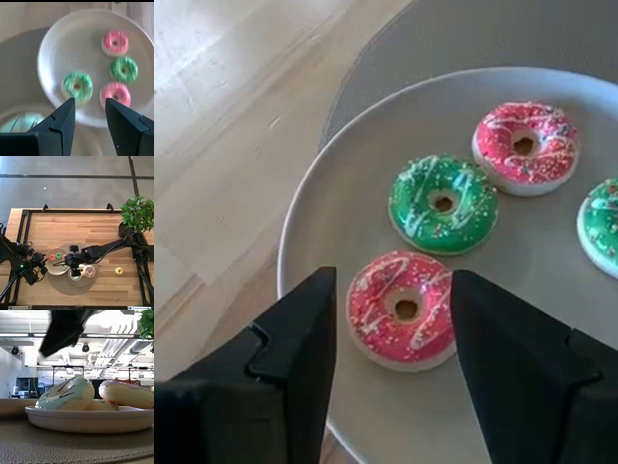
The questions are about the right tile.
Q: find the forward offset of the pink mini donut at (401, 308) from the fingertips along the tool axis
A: It's 7.7 centimetres.
